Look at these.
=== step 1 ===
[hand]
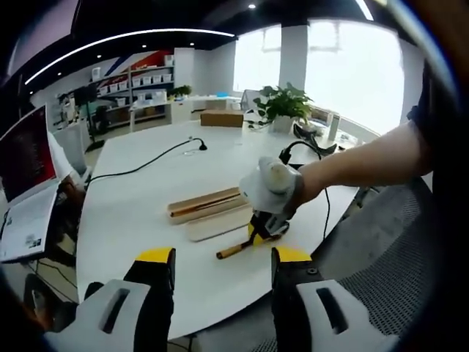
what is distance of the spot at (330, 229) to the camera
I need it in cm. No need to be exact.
33

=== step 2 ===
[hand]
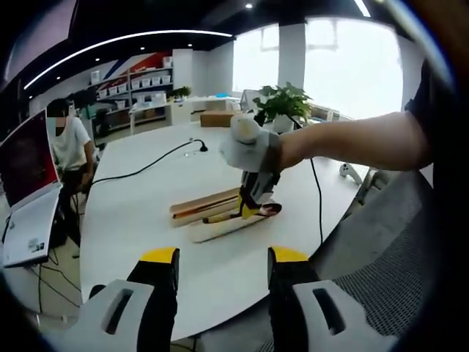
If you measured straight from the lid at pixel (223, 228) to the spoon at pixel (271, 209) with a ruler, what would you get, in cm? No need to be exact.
12

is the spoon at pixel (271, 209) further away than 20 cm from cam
Yes.

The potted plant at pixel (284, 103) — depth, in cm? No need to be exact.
91

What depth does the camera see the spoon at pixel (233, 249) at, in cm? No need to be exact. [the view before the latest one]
29

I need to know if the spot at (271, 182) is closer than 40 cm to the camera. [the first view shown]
Yes.

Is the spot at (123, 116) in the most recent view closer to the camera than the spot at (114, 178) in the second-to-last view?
No.

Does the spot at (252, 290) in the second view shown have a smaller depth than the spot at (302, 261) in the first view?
No.

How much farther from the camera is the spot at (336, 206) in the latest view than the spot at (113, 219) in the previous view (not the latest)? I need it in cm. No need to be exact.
8

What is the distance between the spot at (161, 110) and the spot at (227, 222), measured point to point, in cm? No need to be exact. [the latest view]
515

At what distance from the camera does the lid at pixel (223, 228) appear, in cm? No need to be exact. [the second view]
35

